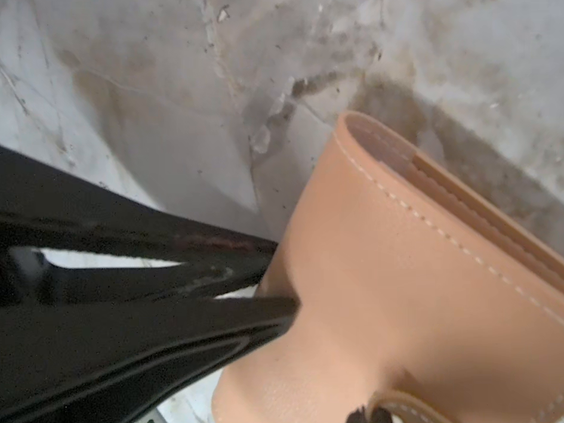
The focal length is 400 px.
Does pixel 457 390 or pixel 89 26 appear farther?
pixel 89 26

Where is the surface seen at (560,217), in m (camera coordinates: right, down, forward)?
(0.061, 0.001, 0.077)

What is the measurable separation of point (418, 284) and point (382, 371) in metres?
0.025

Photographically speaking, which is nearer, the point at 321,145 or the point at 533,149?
the point at 533,149

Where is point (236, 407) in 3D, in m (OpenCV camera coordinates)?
(-0.012, 0.056, 0.131)

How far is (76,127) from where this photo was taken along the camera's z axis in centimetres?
18.6

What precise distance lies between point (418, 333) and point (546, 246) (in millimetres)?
34

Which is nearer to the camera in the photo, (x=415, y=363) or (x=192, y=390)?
(x=415, y=363)

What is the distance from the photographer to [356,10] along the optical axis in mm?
97

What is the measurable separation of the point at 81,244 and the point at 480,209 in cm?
8.8

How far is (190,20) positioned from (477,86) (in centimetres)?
9.2

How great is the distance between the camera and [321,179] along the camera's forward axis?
9.6 cm

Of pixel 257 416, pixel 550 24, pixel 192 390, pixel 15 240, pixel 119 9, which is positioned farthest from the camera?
pixel 192 390

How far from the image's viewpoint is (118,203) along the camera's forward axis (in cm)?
10.2

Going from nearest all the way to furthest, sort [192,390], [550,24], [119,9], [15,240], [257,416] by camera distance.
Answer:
1. [550,24]
2. [15,240]
3. [257,416]
4. [119,9]
5. [192,390]

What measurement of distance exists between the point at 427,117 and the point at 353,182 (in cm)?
2.4

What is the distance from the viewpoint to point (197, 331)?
96 millimetres

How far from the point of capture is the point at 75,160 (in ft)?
0.632

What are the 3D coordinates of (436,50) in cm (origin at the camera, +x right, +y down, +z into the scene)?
(3.6, -3.5, 8.6)

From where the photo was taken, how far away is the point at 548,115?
7.4cm

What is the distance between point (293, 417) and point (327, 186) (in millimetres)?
65

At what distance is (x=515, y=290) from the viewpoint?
0.070 metres

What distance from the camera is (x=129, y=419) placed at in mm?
112
